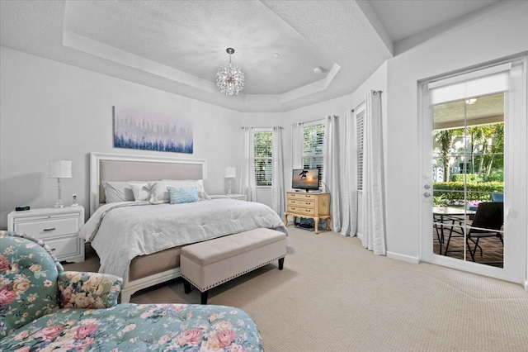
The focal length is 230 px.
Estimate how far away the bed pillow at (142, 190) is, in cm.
346.6
